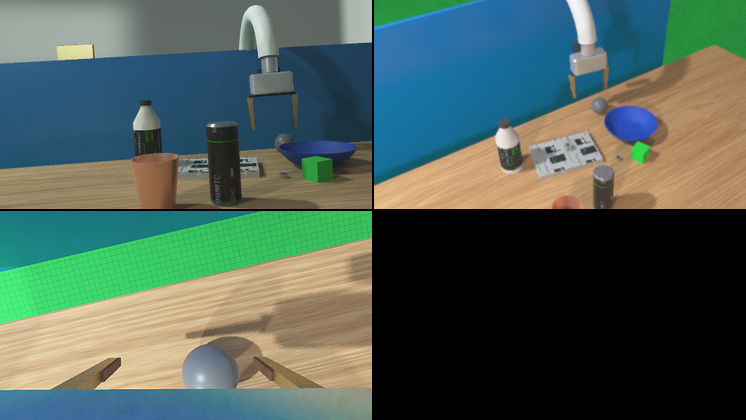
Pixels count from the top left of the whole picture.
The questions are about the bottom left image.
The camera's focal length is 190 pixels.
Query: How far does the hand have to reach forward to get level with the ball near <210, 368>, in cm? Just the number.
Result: 1.6
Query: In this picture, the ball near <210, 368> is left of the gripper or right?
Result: right
